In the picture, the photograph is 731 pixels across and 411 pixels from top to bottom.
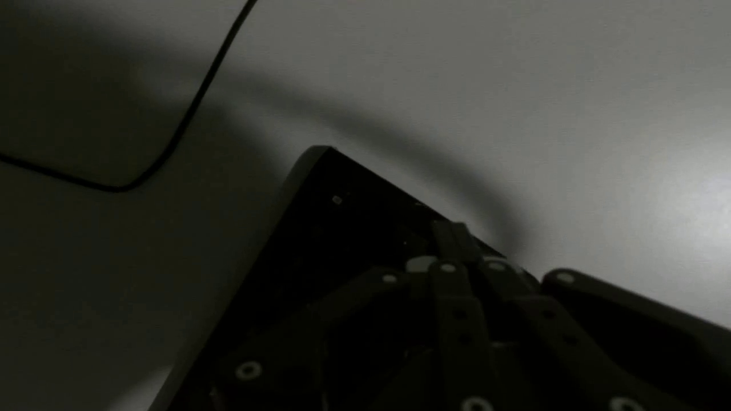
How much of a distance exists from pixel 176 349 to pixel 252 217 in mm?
96

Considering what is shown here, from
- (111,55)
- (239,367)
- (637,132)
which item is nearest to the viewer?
(239,367)

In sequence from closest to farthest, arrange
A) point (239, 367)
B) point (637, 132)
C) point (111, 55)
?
point (239, 367), point (637, 132), point (111, 55)

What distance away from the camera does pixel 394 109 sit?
230mm

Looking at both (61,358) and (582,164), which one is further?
(61,358)

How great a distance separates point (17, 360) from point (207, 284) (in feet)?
0.464

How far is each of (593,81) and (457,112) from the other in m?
0.070

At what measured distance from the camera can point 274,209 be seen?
0.242 metres

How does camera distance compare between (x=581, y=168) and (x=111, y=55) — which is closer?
(x=581, y=168)

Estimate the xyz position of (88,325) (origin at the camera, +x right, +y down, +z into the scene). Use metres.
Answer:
(-0.175, 0.074, 0.263)

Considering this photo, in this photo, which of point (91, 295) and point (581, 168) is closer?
point (581, 168)

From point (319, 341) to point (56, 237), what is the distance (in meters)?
0.247

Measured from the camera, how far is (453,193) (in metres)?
0.230

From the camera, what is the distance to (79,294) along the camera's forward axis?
0.860ft

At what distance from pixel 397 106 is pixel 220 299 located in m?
0.153

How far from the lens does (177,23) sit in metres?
0.242

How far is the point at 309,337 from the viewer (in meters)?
0.095

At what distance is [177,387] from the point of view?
0.255 meters

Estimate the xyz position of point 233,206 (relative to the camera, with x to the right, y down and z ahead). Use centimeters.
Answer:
(-7.9, 0.0, 24.6)

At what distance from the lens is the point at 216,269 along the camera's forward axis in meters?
0.250

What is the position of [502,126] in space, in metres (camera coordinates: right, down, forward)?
(0.072, -0.043, 0.224)

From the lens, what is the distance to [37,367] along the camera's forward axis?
270 millimetres

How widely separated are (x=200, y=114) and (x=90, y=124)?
0.230 ft
